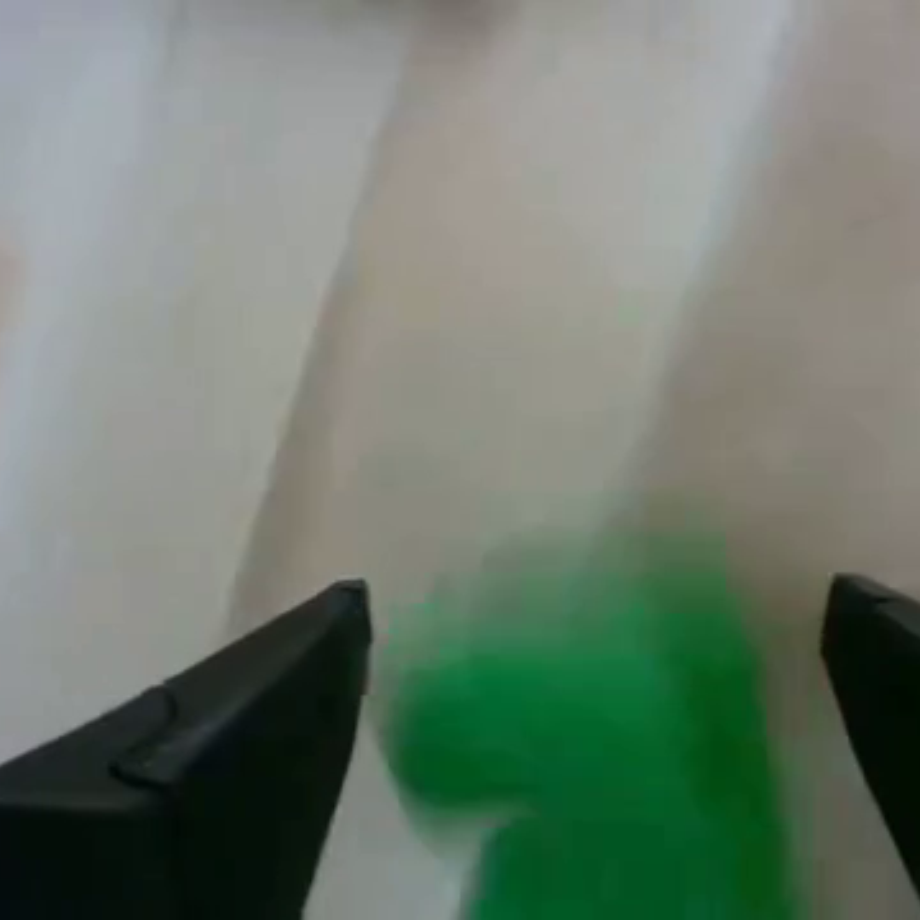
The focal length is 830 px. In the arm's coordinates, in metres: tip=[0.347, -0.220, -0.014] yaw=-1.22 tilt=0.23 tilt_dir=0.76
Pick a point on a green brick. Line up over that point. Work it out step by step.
Green brick: at (583, 729)
Spot straight below the gripper: (604, 612)
Offset right in the image ≈ -0.002 m
Offset up in the image ≈ -0.014 m
Image right, in the arm's axes = (cos(yaw), sin(yaw)) = (cos(-1.22), sin(-1.22)) = (0.344, -0.939)
Image up, in the arm's axes = (-sin(yaw), cos(yaw)) = (0.939, 0.344)
Move = offset right · image right + offset up · image up = -0.002 · (0.344, -0.939) + (-0.014) · (0.939, 0.344) = (-0.014, -0.003) m
Goal = tip + move = (0.347, -0.220) + (-0.014, -0.003) = (0.333, -0.223) m
Length of the move = √((-0.014)² + (-0.003)²) = 0.014 m
Lined up before moving (within 0.02 m)? 0.014 < 0.02, so yes
